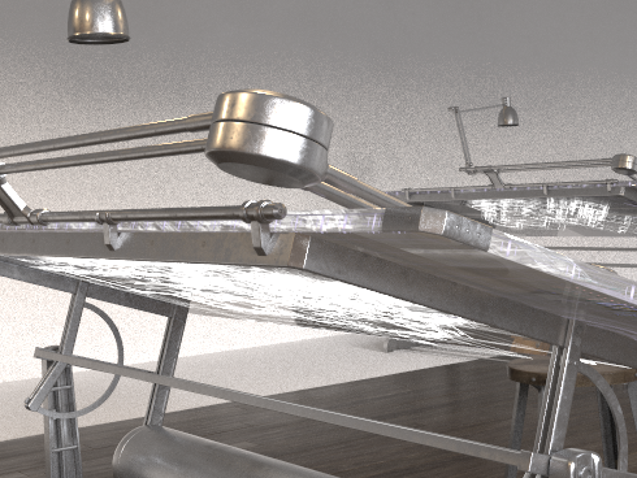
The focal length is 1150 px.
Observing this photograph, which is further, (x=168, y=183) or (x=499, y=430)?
(x=168, y=183)

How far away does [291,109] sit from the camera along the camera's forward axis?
3.55 ft

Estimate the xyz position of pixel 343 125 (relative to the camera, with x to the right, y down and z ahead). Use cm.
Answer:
(17, -73, 747)

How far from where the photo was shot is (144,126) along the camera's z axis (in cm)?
128

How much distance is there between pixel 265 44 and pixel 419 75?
1.23 meters

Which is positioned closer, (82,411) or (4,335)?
(82,411)

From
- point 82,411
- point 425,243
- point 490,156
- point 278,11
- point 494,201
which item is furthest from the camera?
point 490,156

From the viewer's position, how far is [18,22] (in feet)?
20.5

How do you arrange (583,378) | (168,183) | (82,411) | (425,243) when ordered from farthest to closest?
(168,183), (82,411), (583,378), (425,243)

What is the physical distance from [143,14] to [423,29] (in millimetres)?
2090

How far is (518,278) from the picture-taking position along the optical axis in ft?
4.16

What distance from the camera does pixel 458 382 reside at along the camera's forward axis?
5401 millimetres

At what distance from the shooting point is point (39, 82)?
6.31m

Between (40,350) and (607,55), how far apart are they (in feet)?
23.0

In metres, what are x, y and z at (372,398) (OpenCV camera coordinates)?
(0.24, 0.71, 5.11)

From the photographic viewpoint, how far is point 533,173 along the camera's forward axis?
8.47m

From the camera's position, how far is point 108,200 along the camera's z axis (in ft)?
21.5

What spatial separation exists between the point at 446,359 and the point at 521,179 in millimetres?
2609

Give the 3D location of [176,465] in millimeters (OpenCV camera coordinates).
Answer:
(-325, 519, 2633)

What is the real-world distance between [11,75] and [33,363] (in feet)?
5.06

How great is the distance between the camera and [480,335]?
2.05m

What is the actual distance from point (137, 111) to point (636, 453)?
3.81 meters

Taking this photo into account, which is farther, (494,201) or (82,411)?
(494,201)
